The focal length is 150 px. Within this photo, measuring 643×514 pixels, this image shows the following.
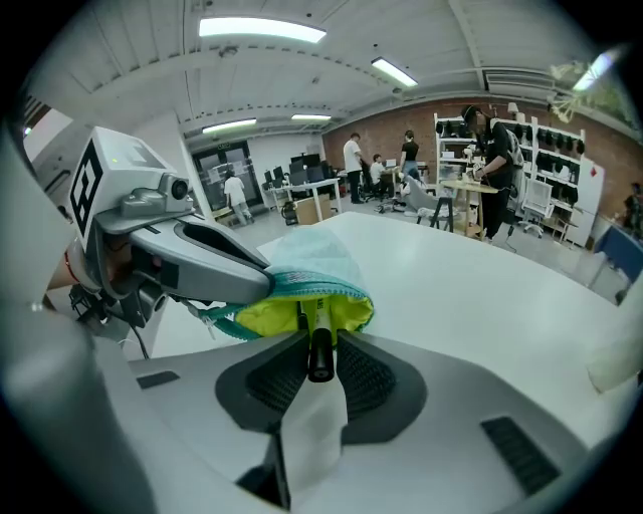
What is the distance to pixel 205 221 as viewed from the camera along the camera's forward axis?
123 millimetres

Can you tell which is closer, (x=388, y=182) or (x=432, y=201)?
(x=432, y=201)

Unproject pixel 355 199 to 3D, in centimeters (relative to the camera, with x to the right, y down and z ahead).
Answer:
(82.6, -147.3, 370.3)

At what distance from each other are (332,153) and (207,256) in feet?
21.604

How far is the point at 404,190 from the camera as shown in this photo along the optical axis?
233.2 centimetres

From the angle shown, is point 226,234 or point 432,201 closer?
point 226,234

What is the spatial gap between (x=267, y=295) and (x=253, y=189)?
5854 millimetres

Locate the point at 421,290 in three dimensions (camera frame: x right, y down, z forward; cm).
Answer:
(13.1, 4.5, 18.0)

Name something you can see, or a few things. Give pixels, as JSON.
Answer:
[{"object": "pen", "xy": [318, 358]}]

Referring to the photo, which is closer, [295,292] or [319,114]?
[295,292]

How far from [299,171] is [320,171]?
15.65 inches

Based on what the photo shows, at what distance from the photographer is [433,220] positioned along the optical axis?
1.177 meters

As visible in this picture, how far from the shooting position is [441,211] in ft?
3.917

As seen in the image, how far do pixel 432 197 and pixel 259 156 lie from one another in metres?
5.372

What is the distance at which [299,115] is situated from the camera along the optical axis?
3017 millimetres

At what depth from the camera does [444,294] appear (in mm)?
163

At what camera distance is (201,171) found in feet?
12.157

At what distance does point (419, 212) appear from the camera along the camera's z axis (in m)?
1.400
